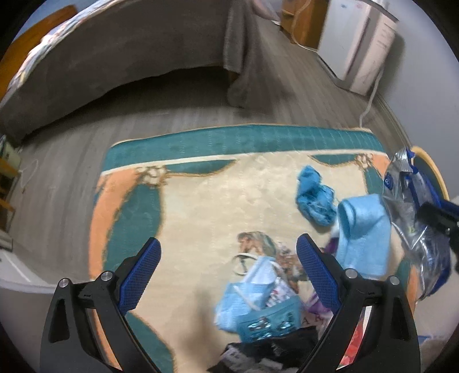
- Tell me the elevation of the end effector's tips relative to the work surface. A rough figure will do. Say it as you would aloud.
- Three inches
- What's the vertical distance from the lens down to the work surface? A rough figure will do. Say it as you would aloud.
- Eight inches
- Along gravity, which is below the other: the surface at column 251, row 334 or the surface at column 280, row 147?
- The surface at column 280, row 147
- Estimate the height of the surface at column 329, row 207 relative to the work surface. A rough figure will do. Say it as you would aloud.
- One inch
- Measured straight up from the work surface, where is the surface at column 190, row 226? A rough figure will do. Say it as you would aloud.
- Zero inches
